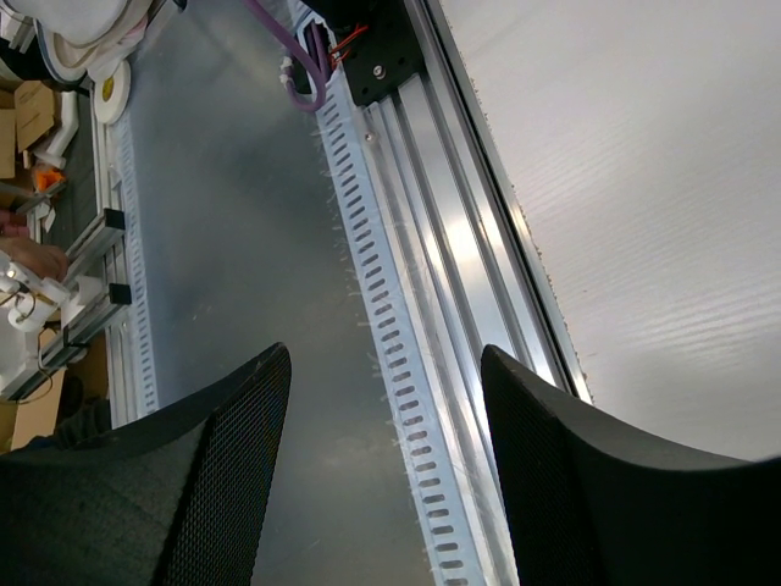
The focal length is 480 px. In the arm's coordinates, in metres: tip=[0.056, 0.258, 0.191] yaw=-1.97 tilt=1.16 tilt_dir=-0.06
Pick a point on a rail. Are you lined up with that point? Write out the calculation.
Rail: at (415, 183)
Going straight down, the gripper lands at: (565, 362)
Gap right in the image ≈ -0.107 m
Gap up in the image ≈ 0.138 m
Image right, in the arm's axes = (cos(yaw), sin(yaw)) = (cos(-1.97), sin(-1.97)) = (-0.389, -0.921)
Image up, in the arm's axes = (-sin(yaw), cos(yaw)) = (0.921, -0.389)
Move = gap right · image right + gap up · image up = -0.107 · (-0.389, -0.921) + 0.138 · (0.921, -0.389) = (0.169, 0.045) m
Goal = tip + move = (0.056, 0.258) + (0.169, 0.045) = (0.225, 0.303) m
Distance to move = √(0.169² + 0.045²) = 0.175 m
Lined up (within 0.02 m)? 0.175 ≥ 0.02, so no
